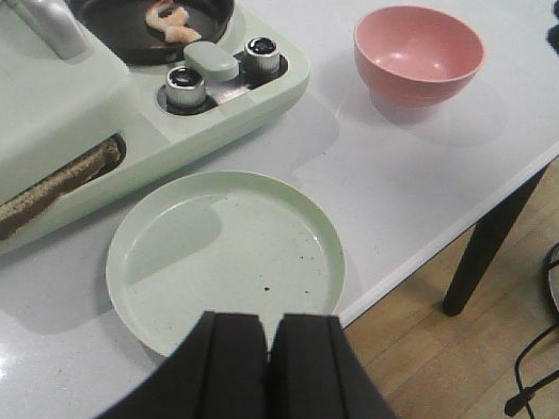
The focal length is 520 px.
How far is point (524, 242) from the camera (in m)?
1.470
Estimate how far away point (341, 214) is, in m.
0.470
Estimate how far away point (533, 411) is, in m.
1.185
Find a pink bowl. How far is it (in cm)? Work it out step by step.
Pixel: (416, 53)
Edges: (355, 56), (483, 56)
Size in pixels = 483 - 355 = 128 px
Actual size: about 13.1 cm
Depth = focal length * actual size / size in pixels = 520 * 13.1 / 128 = 53.2 cm
